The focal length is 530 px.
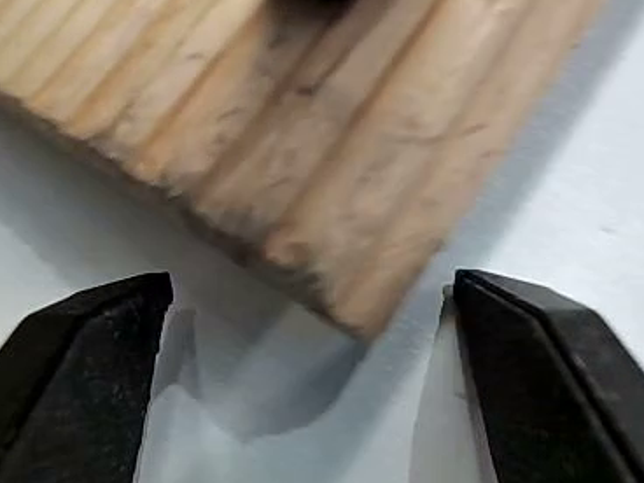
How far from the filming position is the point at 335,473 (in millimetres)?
94

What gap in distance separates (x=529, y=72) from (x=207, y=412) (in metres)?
0.082

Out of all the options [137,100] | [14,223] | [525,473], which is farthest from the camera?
[14,223]

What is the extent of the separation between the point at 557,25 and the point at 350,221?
0.046 meters

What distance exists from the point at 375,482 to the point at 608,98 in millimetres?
88

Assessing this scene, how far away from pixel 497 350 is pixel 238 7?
0.073m

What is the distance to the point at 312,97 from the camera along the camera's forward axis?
0.085 m

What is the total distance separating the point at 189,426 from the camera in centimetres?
10.0

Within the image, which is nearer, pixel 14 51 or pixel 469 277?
pixel 469 277

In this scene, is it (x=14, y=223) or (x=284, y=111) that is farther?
(x=14, y=223)

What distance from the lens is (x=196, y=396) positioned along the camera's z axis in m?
0.102

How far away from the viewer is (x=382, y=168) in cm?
8.0

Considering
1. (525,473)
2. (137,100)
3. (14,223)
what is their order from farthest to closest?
(14,223) > (137,100) > (525,473)

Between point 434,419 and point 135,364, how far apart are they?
53 mm

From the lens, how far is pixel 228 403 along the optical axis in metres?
0.101

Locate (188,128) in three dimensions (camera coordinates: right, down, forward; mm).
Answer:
(-23, -19, 88)

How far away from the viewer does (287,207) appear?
8.0 centimetres

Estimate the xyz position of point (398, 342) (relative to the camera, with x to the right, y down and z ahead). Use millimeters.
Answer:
(14, 19, 100)

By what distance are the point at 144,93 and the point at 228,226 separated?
0.107 feet

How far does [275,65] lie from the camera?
8.9cm

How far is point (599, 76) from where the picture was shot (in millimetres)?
114

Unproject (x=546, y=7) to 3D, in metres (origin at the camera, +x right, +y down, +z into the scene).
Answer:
(0.035, -0.037, 0.087)

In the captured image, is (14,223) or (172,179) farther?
(14,223)
